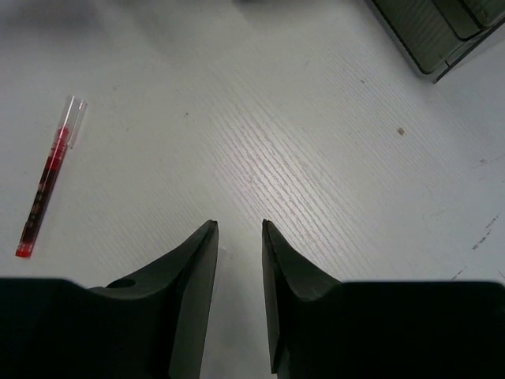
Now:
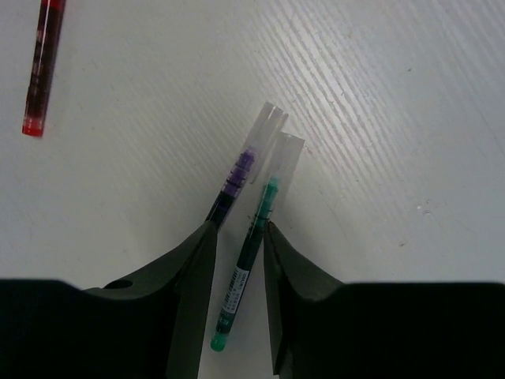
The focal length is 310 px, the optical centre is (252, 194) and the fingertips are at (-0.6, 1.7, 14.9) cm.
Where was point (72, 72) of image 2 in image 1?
[60, 210]
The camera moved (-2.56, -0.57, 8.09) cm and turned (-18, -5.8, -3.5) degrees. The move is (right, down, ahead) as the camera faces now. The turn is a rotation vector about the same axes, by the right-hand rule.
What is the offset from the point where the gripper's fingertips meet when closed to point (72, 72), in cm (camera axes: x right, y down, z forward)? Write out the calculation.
Match in image 1: (60, 210)
Lens distortion: small
Without the rotation = (60, 210) rotated by (18, 5.8, 3.5) degrees = (97, 102)
Shift in y = 102 - 72 = 30 px
Pixels from centre = 102 - 194 = -92 px
Depth = (focal length * move down - pixels from centre * move ahead) / shift = (310 * (-0.57) - (-92) * 8.09) / 30 = (-176.7 - (-744.28)) / 30 = 567.58 / 30 = 18.9 cm
Right of the camera ≈ -11.2 cm
Down from the camera ≈ -7.5 cm
Offset = (right, down, depth) - fingertips = (-11.2, -7.5, 18.9) - (-0.6, 1.7, 14.9) = (-10.6, -9.2, 4.0) cm
Would closing now pinch that exact spot? no
